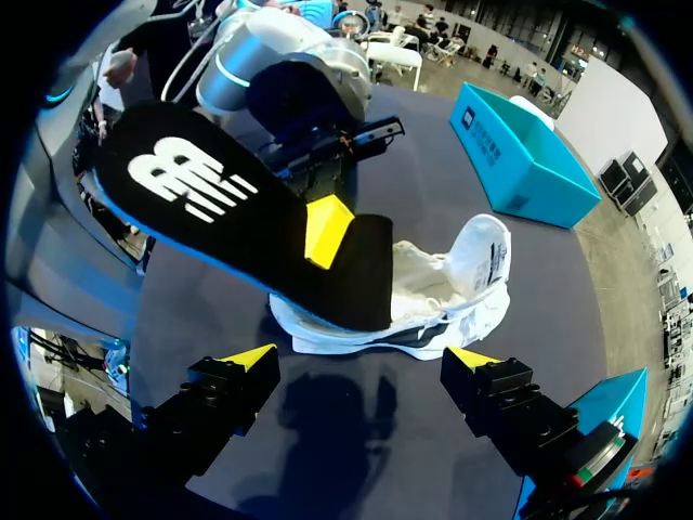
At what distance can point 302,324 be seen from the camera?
18.3 centimetres

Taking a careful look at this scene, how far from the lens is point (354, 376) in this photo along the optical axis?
0.247m

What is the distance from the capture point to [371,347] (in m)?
0.264

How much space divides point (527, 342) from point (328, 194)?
36.6 cm

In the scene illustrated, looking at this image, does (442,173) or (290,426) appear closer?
(290,426)

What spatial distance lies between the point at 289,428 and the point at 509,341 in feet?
1.073

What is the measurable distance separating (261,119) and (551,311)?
505 mm

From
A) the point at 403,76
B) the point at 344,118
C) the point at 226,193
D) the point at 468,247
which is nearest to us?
the point at 226,193

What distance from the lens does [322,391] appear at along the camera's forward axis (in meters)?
0.236

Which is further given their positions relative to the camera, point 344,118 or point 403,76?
point 403,76

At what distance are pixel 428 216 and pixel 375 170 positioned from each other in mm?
133

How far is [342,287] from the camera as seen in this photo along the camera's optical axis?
0.148 m

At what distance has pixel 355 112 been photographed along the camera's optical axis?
0.149m

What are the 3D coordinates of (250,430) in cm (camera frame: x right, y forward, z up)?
(-13.5, 20.0, -20.0)

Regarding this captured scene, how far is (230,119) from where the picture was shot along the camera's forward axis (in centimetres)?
46.6

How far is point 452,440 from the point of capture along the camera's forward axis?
0.708 ft

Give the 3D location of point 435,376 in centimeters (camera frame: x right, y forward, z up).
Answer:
(9.4, 25.4, -13.9)

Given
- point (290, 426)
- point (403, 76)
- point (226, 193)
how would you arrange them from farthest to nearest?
point (403, 76) → point (290, 426) → point (226, 193)

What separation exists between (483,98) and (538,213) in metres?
0.376

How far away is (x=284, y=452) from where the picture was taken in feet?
0.636

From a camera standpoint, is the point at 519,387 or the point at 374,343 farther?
the point at 374,343

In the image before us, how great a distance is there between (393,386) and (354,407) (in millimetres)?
54

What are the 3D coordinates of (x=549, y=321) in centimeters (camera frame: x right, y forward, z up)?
(34.0, 30.0, -9.9)
